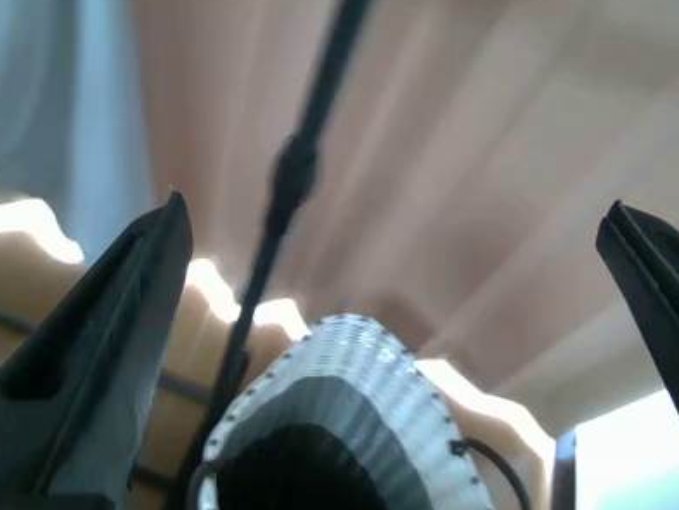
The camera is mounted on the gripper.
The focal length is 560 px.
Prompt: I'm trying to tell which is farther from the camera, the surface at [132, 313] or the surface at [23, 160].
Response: surface at [23, 160]

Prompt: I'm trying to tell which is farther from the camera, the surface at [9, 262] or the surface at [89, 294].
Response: surface at [9, 262]

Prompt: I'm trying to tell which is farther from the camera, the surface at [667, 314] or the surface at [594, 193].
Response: surface at [594, 193]

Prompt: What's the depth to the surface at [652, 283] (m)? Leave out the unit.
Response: 0.113

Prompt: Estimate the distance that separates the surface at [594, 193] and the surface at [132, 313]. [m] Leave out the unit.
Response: 0.663

